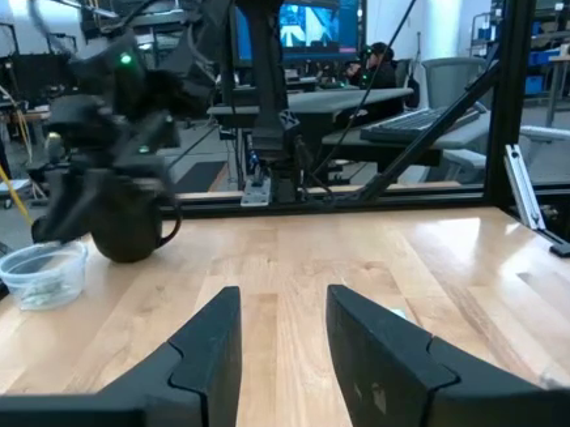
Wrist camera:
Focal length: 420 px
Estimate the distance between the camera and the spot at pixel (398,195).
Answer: 78.9 centimeters
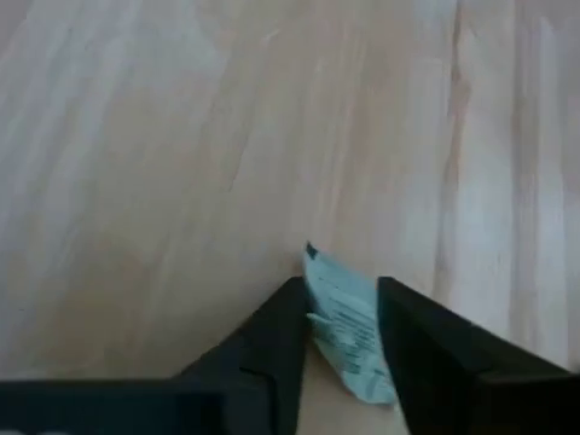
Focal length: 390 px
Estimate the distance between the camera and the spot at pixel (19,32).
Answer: 9.1 centimeters
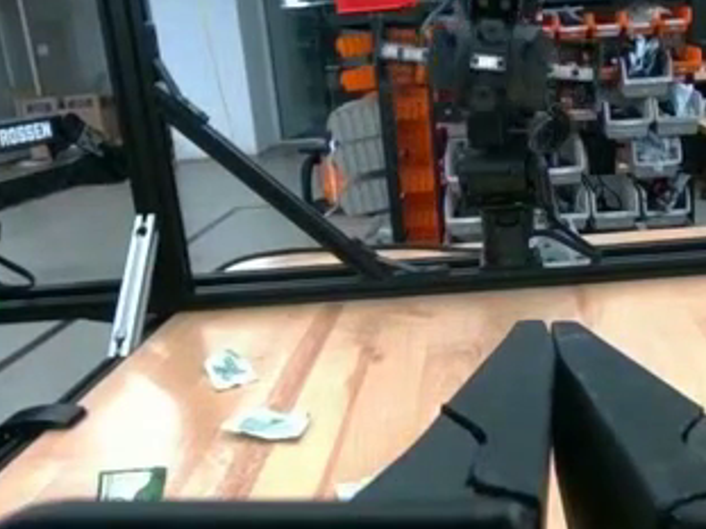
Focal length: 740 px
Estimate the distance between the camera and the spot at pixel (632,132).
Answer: 211.3 centimeters
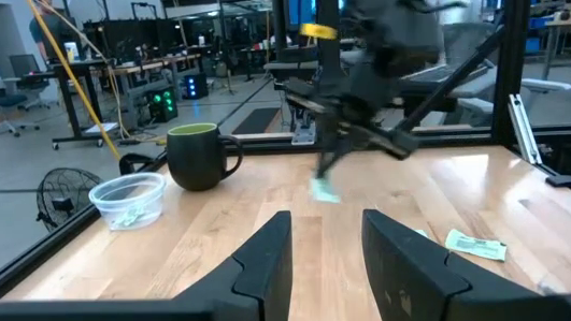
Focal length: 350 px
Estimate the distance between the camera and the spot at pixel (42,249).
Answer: 44.7 centimeters
